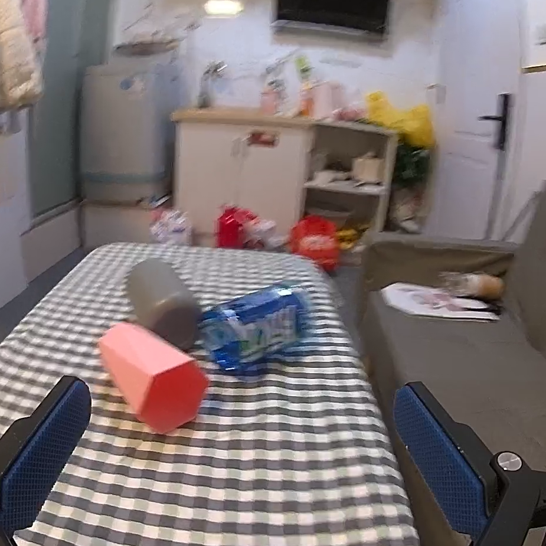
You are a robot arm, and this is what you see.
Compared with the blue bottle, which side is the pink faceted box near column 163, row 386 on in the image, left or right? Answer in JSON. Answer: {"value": "left"}
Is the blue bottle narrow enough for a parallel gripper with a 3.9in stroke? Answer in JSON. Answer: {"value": true}
